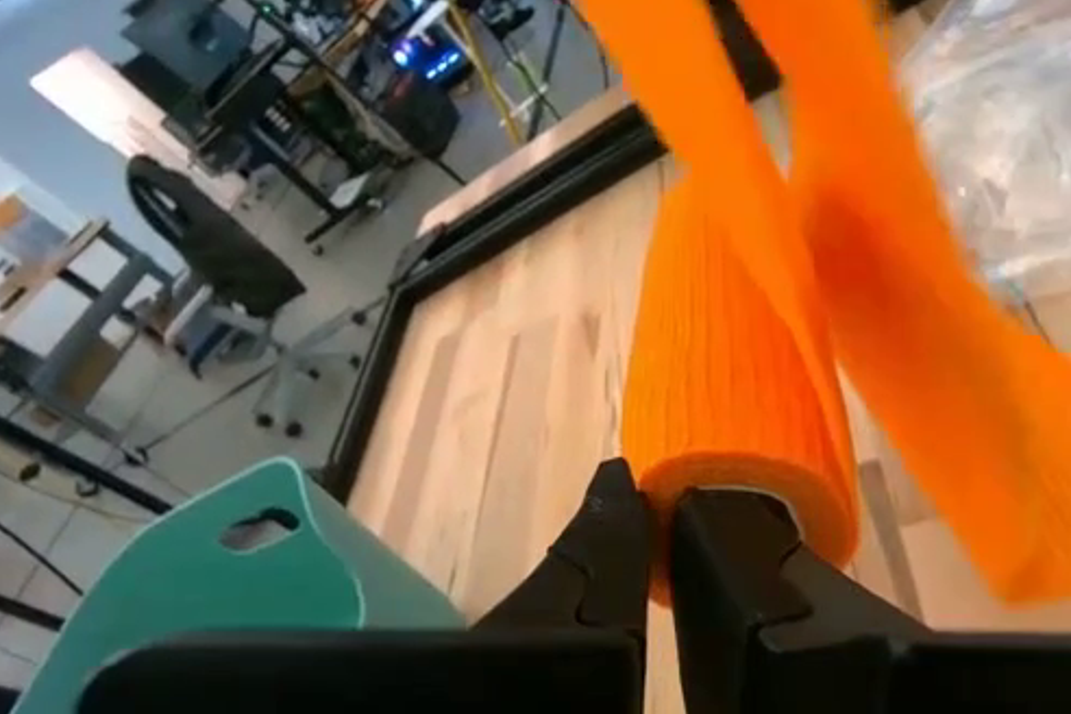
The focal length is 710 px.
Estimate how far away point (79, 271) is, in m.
4.107
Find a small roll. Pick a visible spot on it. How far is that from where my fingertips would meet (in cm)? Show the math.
Where the fingertips would meet: pixel (658, 491), depth ≈ 11.0 cm
Small roll: pixel (721, 403), depth ≈ 9.7 cm
Ahead = object depth − fingertip depth = 9.7 − 11.0 = -1.3 cm
Right of the fingertips ≈ 0.8 cm
Down from the fingertips ≈ -1.4 cm
Total distance = √(ahead² + right² + down²) = √((-1.3)² + 0.8² + (-1.4)²) = 2.1 cm
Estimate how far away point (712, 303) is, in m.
0.118
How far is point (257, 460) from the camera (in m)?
2.995
